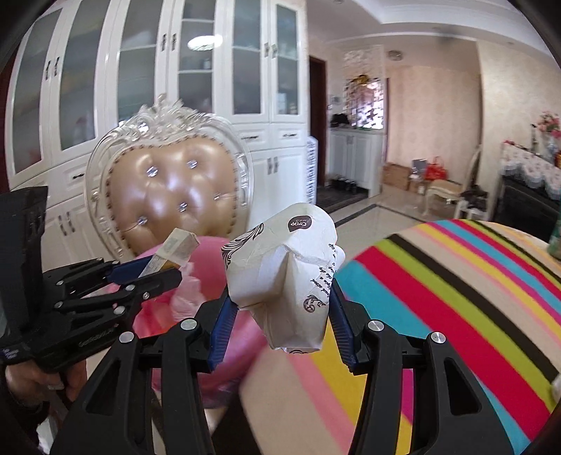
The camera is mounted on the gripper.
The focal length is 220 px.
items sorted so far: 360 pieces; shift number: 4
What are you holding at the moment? A crumpled white cup with dark print
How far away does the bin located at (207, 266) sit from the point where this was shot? 0.347 m
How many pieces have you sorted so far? I have sorted 360 pieces so far.
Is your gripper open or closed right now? My gripper is partly open, with its jaws apart around an object.
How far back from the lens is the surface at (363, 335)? 0.071 m
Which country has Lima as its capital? Peru
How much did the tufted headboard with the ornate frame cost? I can't tell what the headboard cost from a photo.
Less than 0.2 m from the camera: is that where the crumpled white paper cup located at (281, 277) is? yes
